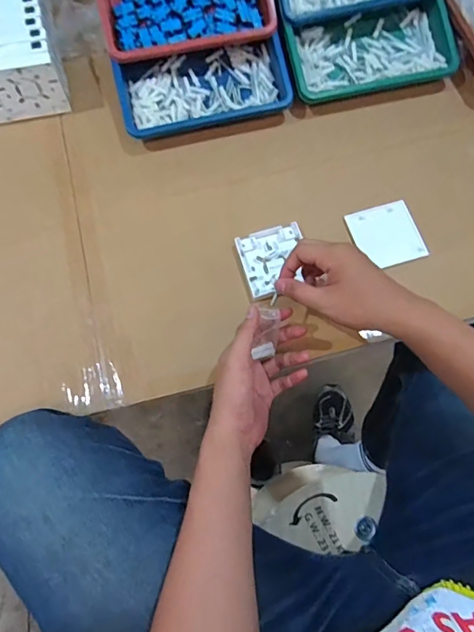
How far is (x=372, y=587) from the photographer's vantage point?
41.3 centimetres

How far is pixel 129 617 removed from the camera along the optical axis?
365mm

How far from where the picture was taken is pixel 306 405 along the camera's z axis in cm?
118.6

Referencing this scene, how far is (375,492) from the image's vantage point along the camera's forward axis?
0.562 m

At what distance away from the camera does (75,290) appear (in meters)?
0.562

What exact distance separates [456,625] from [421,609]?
24 millimetres

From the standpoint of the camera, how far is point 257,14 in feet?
1.993

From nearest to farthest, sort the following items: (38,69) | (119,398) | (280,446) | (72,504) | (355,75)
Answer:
(72,504), (119,398), (38,69), (355,75), (280,446)

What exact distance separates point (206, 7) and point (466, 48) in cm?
37.3

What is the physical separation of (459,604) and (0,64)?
2.503 ft

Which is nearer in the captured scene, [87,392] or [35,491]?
[35,491]

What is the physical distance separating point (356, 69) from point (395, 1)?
4.76 inches

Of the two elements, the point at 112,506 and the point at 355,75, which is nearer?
the point at 112,506

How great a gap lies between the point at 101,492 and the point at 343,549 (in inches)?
12.45

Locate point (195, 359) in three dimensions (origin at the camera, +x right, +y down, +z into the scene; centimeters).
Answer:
(-5.5, 5.7, 57.2)

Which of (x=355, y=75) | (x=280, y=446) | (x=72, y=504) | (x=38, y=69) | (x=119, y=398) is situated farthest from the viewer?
(x=280, y=446)

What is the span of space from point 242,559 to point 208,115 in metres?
0.558

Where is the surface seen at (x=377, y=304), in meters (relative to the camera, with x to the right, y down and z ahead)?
(0.138, -0.012, 0.427)

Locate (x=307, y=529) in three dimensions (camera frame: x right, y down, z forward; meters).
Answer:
(0.089, 0.268, 0.546)

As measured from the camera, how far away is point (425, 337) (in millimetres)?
416

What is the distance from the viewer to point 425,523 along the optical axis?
1.463 ft

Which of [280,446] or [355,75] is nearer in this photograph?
[355,75]

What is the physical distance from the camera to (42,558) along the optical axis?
0.385 metres
